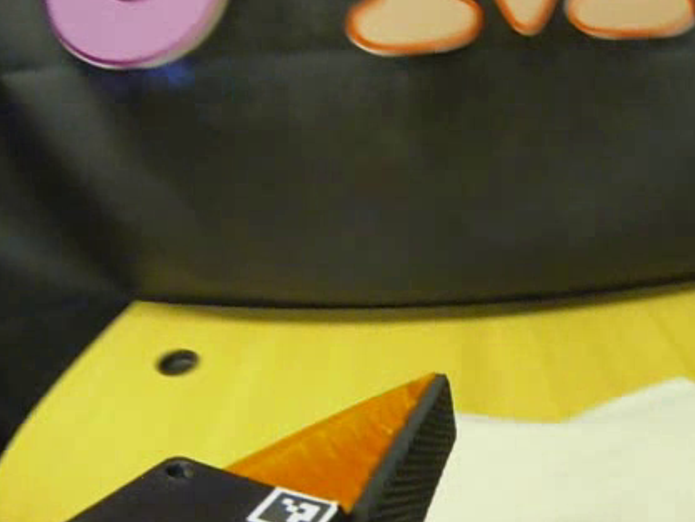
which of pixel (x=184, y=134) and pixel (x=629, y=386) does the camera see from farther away Pixel (x=184, y=134) lies farther out.
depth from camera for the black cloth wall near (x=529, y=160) It's roughly 46.3 cm from the lens.
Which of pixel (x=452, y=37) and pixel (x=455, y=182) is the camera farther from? That's pixel (x=455, y=182).
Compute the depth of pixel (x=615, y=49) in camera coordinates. Close to 39.6 cm.
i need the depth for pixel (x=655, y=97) Looks like 41.2 cm.
